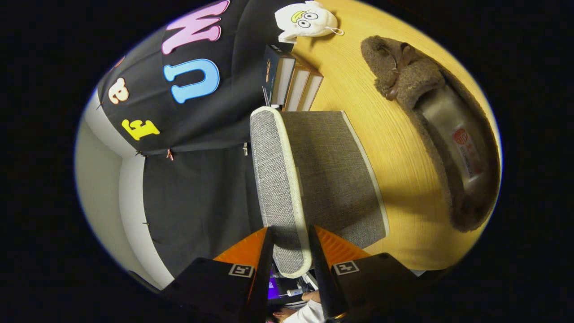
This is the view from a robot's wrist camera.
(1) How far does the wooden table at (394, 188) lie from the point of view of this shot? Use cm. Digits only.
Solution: 18.0
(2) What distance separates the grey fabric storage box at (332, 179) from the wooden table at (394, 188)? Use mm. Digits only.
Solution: 103
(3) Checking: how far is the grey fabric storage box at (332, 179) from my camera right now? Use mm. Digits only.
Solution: 194
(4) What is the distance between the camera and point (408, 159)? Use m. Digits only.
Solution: 0.151
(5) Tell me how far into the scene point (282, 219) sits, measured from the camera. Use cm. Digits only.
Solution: 13.6
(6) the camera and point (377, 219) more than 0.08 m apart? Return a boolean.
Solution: true
